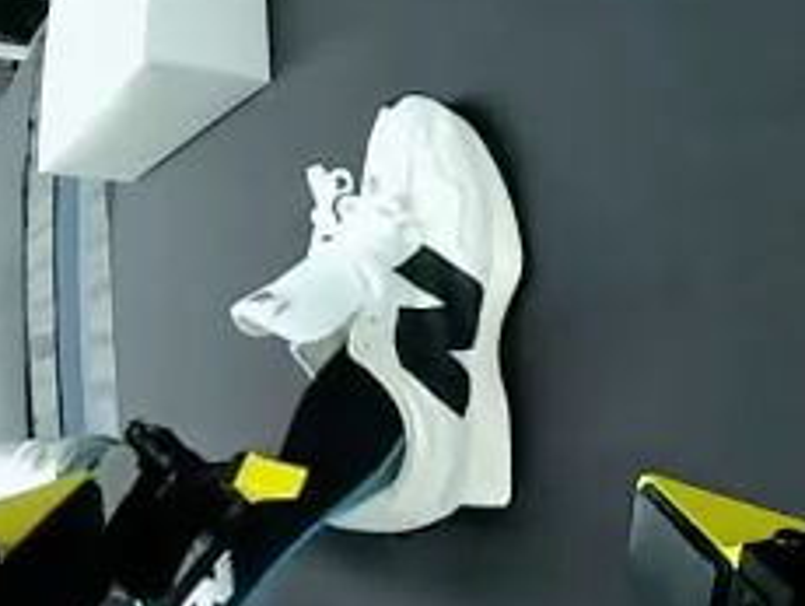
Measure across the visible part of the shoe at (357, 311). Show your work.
Physical size ≈ 16.7 cm
Endpoints: (236, 306), (502, 319)
Size in the image = sqrt((502 - 236)^2 + (319 - 306)^2) = 266 px
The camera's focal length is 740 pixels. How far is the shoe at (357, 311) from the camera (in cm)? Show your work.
Distance = focal length * physical size / size in the image = 740 * 16.7 / 266 = 46.5 cm
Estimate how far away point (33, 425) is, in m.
1.465
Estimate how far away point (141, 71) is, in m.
0.657
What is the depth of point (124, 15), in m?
0.693
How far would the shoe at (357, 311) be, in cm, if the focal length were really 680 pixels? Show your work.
Distance = focal length * physical size / size in the image = 680 * 16.7 / 266 = 42.7 cm
